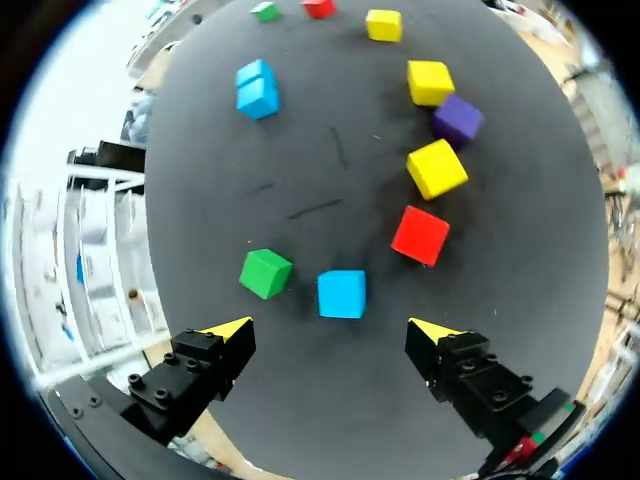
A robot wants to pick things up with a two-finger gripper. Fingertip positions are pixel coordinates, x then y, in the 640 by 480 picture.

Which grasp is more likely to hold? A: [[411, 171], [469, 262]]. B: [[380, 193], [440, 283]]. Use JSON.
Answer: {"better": "B", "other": "slips"}

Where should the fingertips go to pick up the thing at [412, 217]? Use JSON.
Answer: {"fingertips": [[384, 220], [447, 250]]}

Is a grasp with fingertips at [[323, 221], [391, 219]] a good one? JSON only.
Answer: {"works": false, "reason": "misses"}

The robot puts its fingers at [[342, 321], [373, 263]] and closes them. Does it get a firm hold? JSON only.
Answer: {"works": true}

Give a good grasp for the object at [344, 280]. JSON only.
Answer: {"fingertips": [[313, 289], [378, 289]]}

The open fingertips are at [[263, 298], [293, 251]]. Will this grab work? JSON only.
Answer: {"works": true}

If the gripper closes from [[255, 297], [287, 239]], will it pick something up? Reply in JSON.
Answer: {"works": true}

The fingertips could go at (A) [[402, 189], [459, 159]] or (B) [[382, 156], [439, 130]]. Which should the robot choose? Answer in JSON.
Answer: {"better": "A", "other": "slips"}

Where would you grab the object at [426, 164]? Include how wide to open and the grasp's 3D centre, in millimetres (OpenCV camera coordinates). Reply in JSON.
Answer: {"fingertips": [[379, 173], [480, 179]], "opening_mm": 83, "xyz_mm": [78, -52, 139]}

